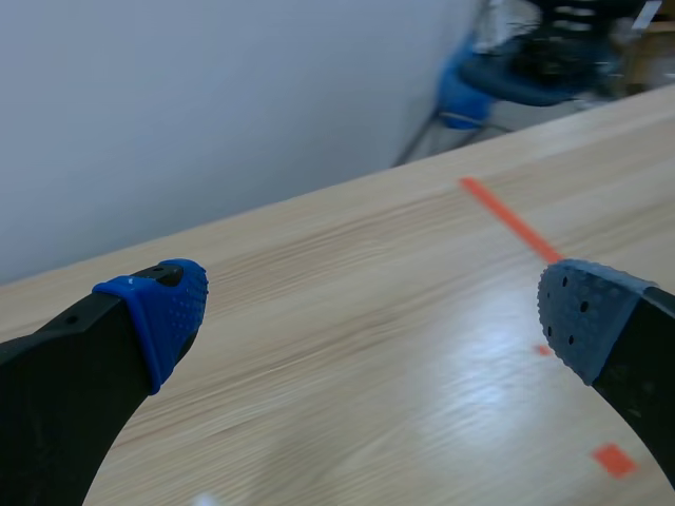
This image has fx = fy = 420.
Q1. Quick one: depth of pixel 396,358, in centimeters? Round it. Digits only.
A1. 34

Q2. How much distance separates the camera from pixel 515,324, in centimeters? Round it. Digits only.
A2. 36

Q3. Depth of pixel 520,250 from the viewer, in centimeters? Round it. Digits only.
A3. 42

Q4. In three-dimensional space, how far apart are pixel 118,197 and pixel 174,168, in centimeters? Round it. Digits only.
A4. 11

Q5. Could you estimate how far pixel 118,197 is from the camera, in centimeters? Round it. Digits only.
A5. 59

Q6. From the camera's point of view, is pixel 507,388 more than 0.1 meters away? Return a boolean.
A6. True

